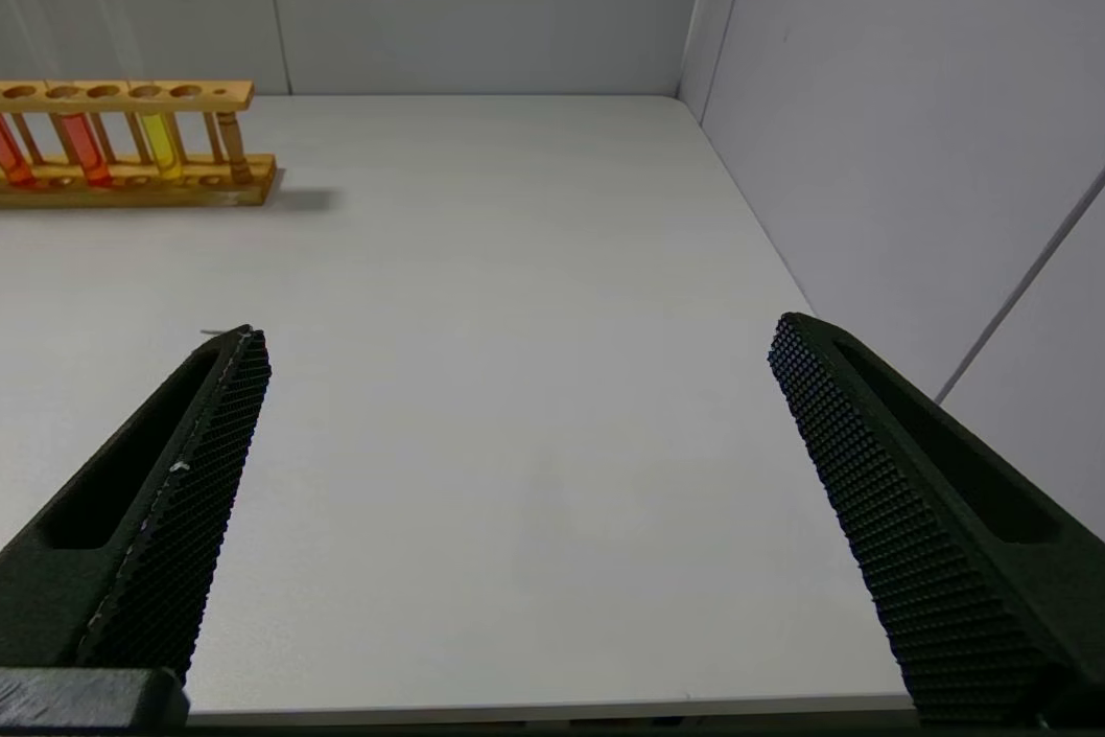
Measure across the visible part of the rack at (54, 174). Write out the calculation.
True span: about 9.4 cm
Opposite edges: (36, 82), (36, 207)
Apparent span = 207 - 82 = 125 px
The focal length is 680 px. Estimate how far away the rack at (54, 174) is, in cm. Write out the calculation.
Distance from the camera = focal length * true span / apparent span = 680 * 9.4 / 125 = 51.1 cm
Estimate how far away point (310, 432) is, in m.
0.361
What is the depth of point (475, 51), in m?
0.749
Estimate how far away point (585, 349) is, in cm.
44.5
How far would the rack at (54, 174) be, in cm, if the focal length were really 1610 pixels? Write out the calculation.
Distance from the camera = focal length * true span / apparent span = 1610 * 9.4 / 125 = 121.1 cm
